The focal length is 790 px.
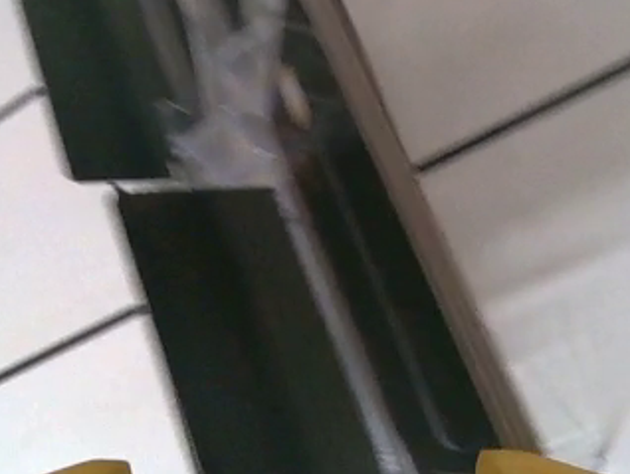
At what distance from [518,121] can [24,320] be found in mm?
190

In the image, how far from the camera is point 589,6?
0.216m

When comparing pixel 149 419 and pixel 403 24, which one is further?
pixel 149 419

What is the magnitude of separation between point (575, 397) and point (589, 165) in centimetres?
6.1

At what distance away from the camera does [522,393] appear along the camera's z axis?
0.212 m

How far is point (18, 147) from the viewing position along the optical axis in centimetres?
30.2

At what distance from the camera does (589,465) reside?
0.203 m

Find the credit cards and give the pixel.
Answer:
[246,399]

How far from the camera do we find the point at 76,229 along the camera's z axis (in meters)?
0.285

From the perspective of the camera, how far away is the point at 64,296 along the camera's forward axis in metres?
0.283

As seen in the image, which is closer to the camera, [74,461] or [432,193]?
[432,193]

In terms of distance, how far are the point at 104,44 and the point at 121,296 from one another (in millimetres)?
90

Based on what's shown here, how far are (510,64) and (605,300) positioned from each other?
0.071 meters

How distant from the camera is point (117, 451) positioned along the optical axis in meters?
0.265

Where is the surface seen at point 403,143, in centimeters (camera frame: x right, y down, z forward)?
(2.6, -2.8, 23.4)

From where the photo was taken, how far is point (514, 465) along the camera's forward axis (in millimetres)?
86

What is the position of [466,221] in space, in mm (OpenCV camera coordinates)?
(43, -5, 224)
